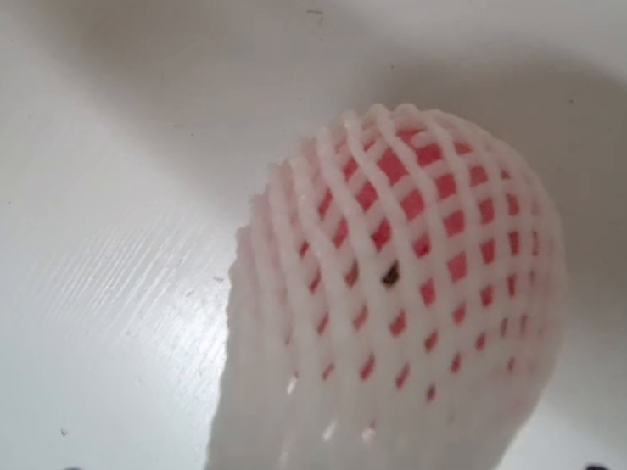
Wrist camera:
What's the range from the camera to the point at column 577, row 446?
0.175 metres
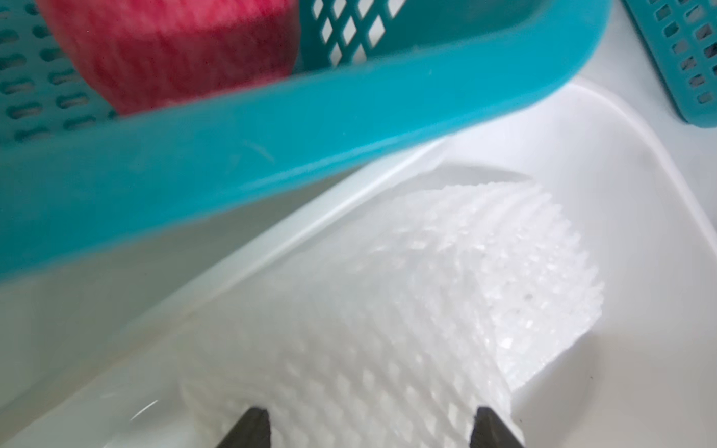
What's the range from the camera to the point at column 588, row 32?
0.062 metres
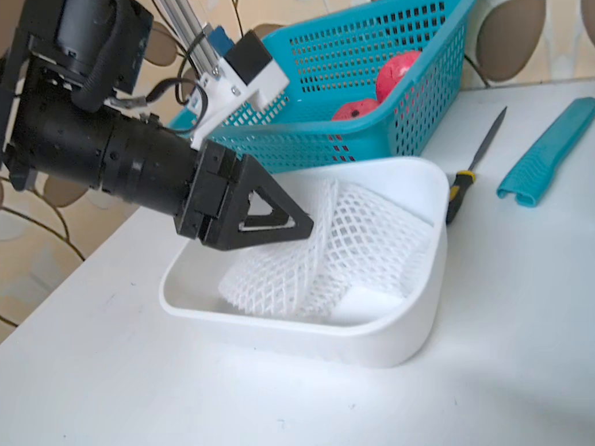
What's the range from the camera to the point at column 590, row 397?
0.205 metres
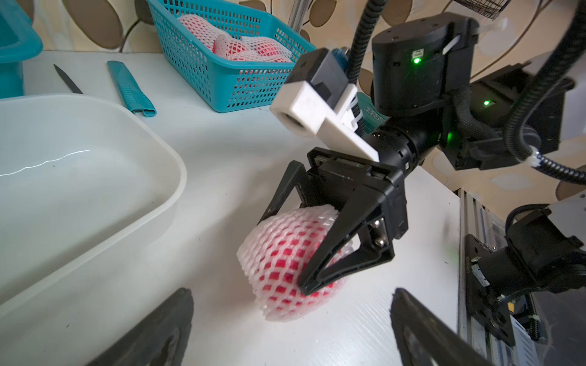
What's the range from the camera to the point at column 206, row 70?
0.319 metres
